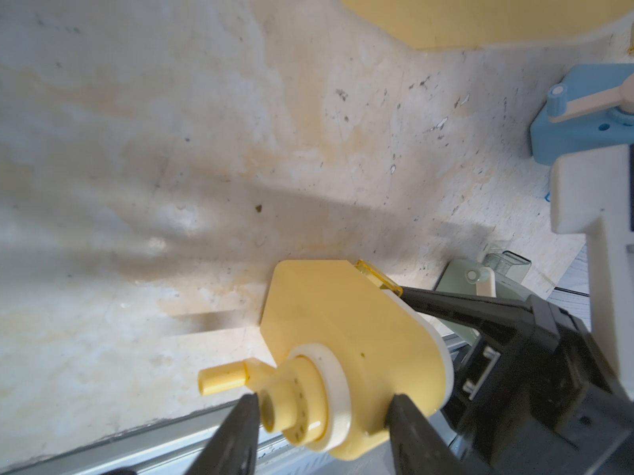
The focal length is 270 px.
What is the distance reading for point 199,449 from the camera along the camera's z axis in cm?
16.7

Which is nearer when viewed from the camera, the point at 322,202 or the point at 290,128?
the point at 290,128

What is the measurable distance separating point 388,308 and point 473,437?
66 millimetres

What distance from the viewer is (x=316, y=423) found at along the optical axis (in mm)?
83

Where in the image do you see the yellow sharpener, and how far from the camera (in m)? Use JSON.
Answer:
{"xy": [338, 320], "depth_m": 0.106}

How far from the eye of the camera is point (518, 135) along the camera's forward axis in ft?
0.737

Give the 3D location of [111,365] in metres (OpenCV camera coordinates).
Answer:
(-0.090, 0.052, 0.112)

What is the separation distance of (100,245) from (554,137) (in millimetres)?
300

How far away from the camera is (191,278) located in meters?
0.116

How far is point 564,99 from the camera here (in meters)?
0.197

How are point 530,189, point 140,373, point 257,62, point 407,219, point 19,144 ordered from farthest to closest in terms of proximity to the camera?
point 530,189 > point 407,219 > point 140,373 > point 257,62 > point 19,144

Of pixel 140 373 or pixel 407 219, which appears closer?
pixel 140 373

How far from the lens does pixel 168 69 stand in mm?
83

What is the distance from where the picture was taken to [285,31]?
0.097 m

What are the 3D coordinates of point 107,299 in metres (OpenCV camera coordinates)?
(-0.081, 0.022, 0.101)

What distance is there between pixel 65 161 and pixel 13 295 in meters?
0.046

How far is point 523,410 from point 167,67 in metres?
0.172

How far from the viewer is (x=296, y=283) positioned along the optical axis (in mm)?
125
